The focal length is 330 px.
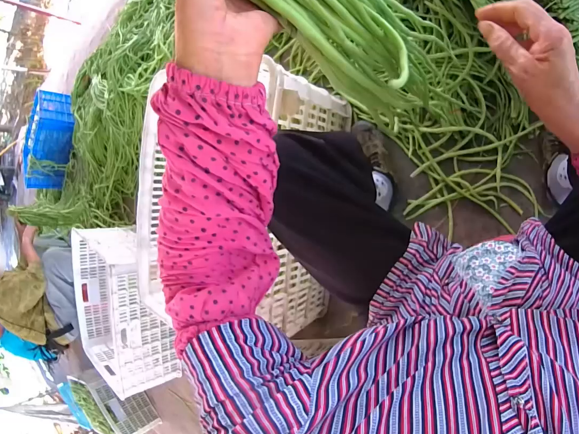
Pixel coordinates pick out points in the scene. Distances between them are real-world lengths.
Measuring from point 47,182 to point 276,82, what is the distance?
2.277 meters

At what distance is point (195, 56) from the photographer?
181mm

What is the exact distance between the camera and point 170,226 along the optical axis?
253 millimetres

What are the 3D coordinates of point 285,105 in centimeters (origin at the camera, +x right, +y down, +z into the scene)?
(-0.9, -19.1, 54.7)

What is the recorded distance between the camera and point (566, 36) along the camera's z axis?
0.150m

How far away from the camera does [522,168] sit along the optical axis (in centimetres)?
58.9

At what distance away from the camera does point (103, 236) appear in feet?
3.785

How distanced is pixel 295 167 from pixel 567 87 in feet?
0.994

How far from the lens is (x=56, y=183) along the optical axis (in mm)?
1970

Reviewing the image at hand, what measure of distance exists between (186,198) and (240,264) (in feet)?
0.300

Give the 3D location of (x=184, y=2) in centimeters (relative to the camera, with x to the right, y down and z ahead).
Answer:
(-7.3, -13.2, 17.0)

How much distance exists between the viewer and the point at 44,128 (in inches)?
64.87

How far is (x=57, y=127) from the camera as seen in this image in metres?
1.690

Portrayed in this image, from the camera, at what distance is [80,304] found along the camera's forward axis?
1199mm

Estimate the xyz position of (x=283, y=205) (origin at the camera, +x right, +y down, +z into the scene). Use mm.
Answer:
(-7, -14, 401)

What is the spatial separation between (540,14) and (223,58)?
0.236 metres
